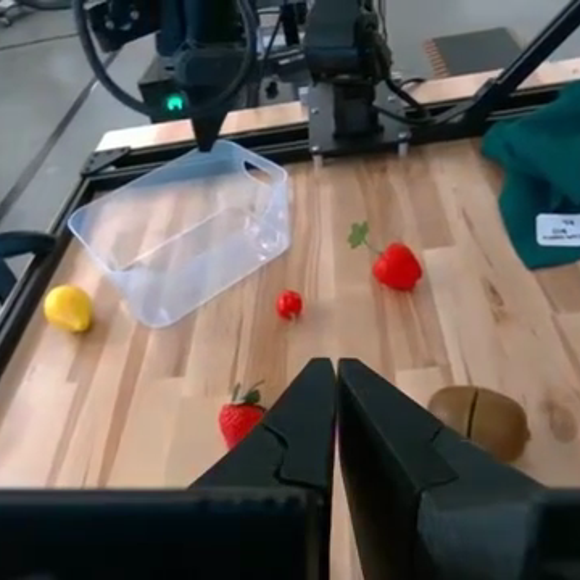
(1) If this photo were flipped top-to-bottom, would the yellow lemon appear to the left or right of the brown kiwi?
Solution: left
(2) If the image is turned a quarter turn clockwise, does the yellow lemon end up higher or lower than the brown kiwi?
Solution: higher
